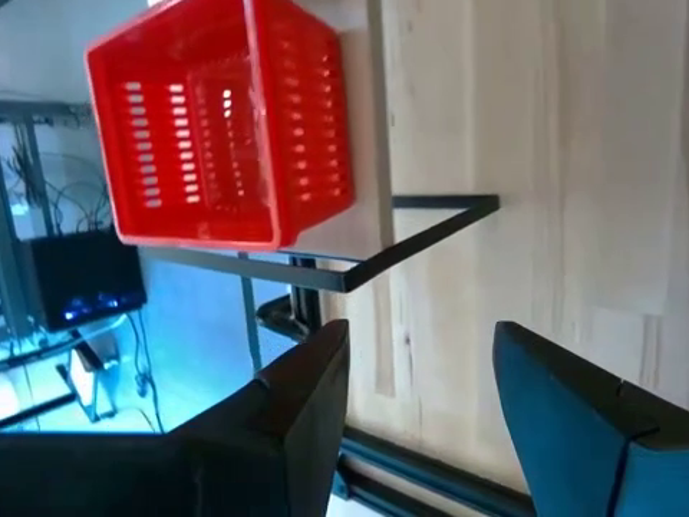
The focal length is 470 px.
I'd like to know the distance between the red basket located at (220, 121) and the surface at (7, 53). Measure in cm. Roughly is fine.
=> 374
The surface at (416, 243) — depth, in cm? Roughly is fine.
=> 26
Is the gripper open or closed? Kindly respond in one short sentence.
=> The gripper is open.
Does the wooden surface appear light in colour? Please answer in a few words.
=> Yes, it does.
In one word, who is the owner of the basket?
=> Unknown
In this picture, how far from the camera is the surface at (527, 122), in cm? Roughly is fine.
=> 32
